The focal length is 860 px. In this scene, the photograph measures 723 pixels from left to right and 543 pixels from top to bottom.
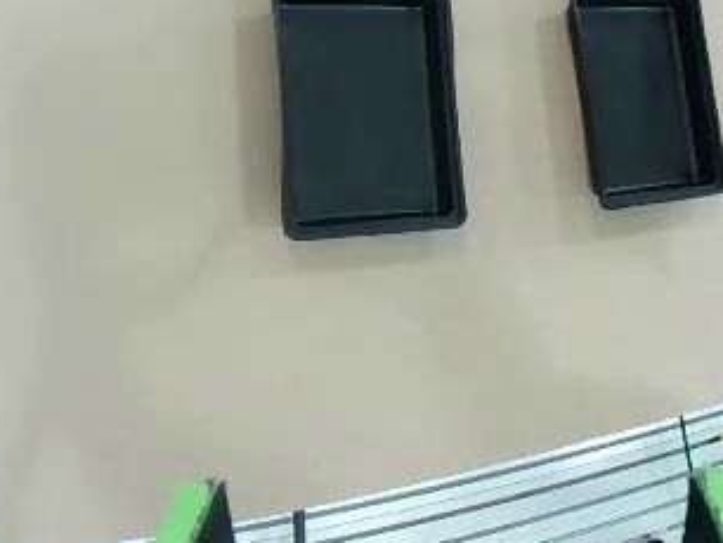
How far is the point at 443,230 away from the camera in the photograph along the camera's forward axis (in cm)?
66.1

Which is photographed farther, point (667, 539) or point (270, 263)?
point (667, 539)

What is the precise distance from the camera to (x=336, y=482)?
2.109ft

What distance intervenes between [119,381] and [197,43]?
0.822ft

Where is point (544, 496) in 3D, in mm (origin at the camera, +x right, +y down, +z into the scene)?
(186, 235, 848)

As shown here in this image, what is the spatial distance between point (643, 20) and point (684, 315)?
27.0cm

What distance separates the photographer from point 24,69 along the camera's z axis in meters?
0.569

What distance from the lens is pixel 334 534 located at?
0.789 meters

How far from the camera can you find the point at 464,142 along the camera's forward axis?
26.17 inches

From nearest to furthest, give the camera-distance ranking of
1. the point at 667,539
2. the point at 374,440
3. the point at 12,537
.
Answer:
the point at 12,537
the point at 374,440
the point at 667,539

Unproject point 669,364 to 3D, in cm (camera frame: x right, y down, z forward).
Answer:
(27.4, 8.6, 72.5)

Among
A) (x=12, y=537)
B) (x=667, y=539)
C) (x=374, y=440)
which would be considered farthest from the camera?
(x=667, y=539)

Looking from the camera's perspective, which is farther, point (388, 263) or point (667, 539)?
point (667, 539)

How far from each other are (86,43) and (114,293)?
181mm

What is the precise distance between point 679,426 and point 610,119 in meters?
0.381

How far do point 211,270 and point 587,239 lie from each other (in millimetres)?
311

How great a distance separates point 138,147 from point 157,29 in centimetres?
8.8

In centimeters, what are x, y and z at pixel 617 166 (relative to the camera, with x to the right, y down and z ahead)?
(21.9, -9.0, 70.4)

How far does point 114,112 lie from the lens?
1.932 feet

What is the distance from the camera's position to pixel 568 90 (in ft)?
2.261

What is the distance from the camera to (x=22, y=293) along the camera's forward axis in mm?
575

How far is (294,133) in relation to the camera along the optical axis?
2.043 ft

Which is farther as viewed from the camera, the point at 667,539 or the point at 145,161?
the point at 667,539
